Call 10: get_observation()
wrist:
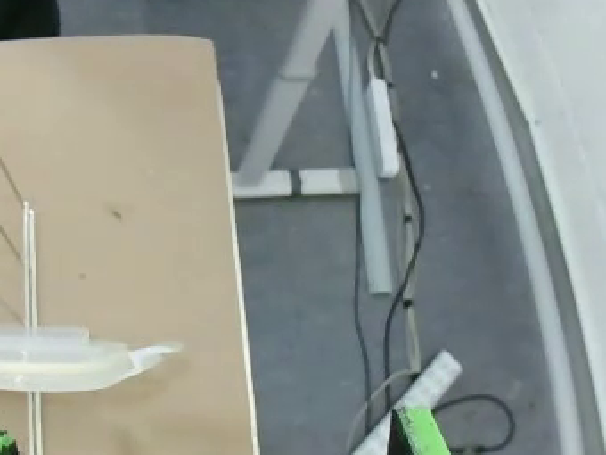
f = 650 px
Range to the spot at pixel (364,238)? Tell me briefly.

The camera is 1.58 m from the spot at pixel (364,238).

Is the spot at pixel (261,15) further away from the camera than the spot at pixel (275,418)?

Yes

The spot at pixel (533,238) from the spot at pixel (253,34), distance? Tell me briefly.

Around 0.97 m.

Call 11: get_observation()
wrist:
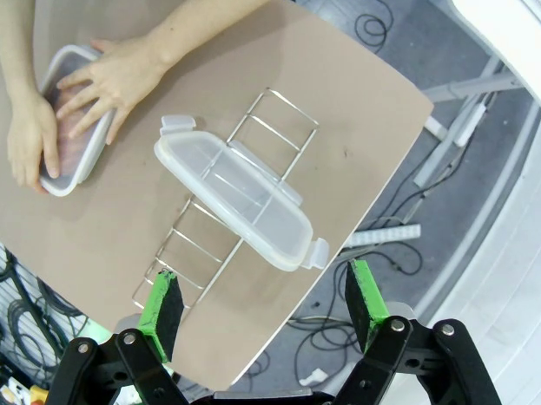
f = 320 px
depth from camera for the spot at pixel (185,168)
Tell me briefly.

Depth: 0.29 m.

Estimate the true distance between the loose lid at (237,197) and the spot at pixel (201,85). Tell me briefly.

Roughly 0.20 m.

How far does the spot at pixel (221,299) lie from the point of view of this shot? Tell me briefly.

Close to 0.46 m.

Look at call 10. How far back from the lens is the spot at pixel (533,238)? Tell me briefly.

The camera is 1.71 m from the spot at pixel (533,238).

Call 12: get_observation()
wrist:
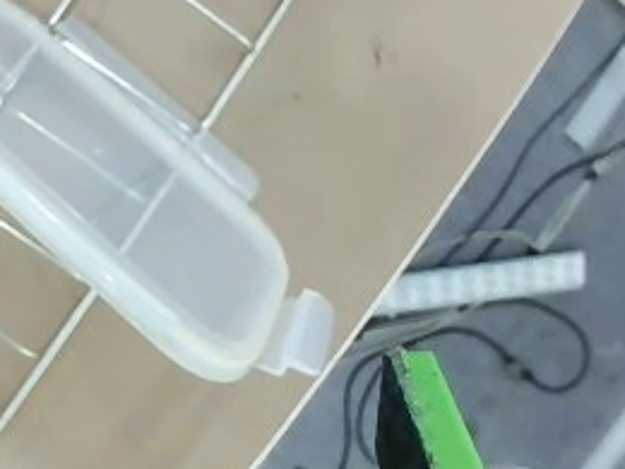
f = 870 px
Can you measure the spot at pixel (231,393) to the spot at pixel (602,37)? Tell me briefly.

Looks like 1.24 m.

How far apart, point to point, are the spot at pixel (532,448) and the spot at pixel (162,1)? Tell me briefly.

roughly 1.38 m

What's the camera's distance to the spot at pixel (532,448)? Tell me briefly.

It's 1.59 m away.

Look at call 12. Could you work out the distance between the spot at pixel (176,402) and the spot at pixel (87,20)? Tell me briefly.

It's about 0.21 m.

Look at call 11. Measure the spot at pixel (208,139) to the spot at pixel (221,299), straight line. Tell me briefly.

Around 0.24 m, point to point.

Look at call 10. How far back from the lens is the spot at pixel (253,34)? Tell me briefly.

1.83 m.

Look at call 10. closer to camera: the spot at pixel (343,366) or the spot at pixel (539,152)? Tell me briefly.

The spot at pixel (343,366) sits closer.

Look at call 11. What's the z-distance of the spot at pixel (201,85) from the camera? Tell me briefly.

Approximately 0.42 m.

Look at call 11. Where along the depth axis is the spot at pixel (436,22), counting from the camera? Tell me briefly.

I'd estimate 1.31 m.

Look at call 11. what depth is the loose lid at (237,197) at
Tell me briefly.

About 0.31 m from the camera.

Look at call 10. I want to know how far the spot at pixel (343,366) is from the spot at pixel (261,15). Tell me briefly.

Around 1.06 m.

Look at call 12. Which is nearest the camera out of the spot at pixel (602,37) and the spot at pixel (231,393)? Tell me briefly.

The spot at pixel (231,393) is nearer the lens.

